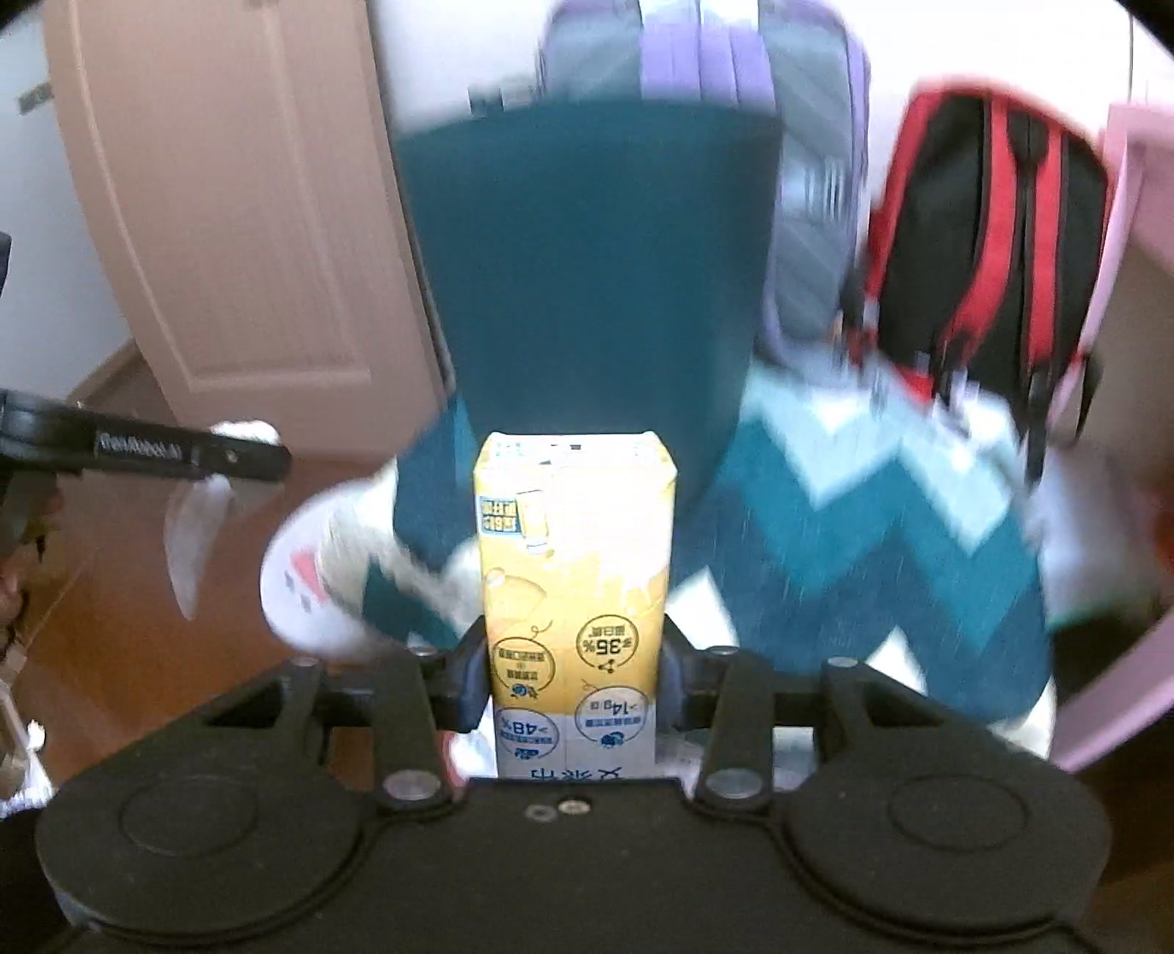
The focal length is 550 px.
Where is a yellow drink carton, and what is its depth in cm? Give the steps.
Position in the image: (572, 514)
Opposite edges: (484, 607), (663, 606)
Apparent span = √((663 - 484)² + (607 - 606)²) = 179 px
Real span ≈ 3.6 cm
Distance from the camera = focal length · real span / apparent span = 550 · 3.6 / 179 = 11.1 cm
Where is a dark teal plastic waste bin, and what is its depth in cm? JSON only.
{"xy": [593, 243], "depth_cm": 25.0}
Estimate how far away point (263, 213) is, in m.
0.694
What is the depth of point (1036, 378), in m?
0.427
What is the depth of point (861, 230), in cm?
49.7
